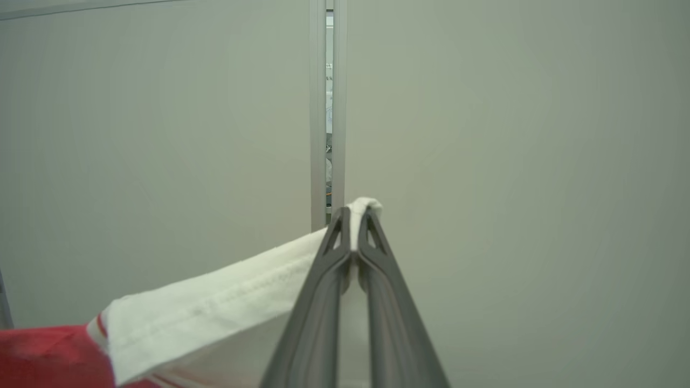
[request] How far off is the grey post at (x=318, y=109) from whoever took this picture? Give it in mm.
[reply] ~445 millimetres
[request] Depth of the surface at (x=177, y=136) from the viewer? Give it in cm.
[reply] ~47.7 centimetres
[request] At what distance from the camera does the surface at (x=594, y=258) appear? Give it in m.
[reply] ~0.442 metres
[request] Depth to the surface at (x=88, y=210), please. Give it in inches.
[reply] ~20.0 inches
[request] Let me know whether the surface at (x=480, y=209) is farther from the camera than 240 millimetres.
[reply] yes
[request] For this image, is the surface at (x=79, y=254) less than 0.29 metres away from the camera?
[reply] no
